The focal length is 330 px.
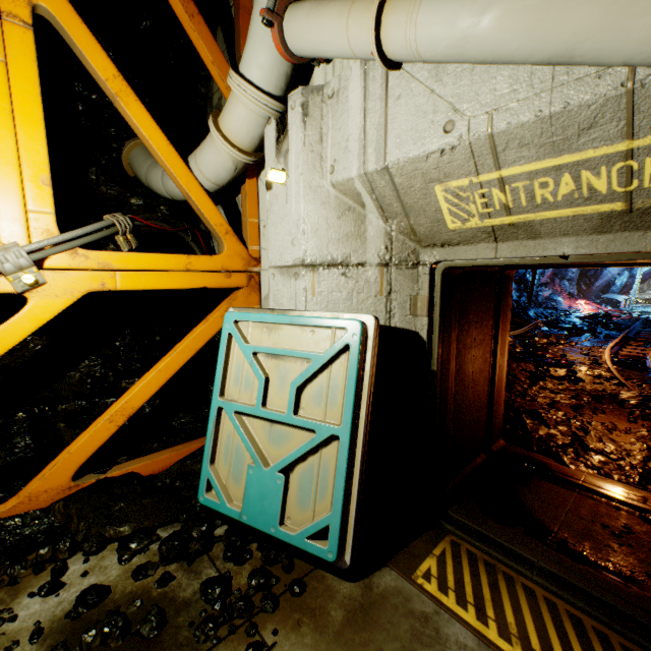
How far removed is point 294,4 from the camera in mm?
2643

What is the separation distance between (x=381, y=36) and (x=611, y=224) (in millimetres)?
1831

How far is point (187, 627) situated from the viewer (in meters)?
2.22

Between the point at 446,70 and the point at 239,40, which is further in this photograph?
the point at 239,40

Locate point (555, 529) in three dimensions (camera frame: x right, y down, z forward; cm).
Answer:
(209, 185, 295)

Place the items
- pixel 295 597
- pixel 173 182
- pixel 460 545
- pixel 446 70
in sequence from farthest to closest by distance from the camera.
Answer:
1. pixel 173 182
2. pixel 460 545
3. pixel 295 597
4. pixel 446 70

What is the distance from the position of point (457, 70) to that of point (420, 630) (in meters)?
3.64

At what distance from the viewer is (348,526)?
8.33 feet

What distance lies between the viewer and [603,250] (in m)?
2.00

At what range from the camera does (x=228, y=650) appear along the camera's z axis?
208 cm

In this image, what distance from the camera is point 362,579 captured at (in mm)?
2568

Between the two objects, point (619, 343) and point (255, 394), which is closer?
point (255, 394)

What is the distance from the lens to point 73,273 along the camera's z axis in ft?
10.3

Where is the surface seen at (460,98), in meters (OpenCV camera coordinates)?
(0.84, -1.41, 2.02)

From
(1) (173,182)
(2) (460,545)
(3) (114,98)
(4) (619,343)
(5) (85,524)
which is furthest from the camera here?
(4) (619,343)

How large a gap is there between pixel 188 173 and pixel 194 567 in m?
3.92

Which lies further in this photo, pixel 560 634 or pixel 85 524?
pixel 85 524

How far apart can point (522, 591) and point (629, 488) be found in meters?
2.05

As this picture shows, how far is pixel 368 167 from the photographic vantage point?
260 centimetres

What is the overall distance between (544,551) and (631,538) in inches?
35.8

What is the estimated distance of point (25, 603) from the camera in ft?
7.83

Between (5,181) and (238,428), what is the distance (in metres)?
2.92

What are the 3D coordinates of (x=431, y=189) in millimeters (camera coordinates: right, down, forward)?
(789, -1008, 2416)
